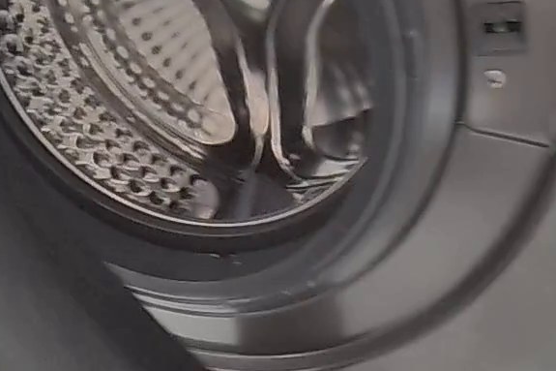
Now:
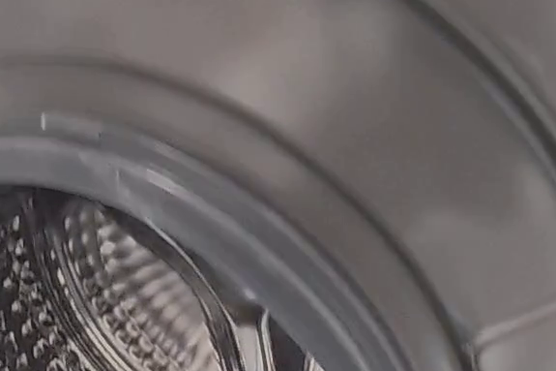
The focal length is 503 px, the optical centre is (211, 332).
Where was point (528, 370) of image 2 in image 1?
out of view
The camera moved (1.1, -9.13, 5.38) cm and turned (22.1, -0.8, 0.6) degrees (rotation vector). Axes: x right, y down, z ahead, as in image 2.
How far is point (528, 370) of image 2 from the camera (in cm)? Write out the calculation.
Same point in image 1: out of view, so can't triangulate
Depth ≈ 13.1 cm
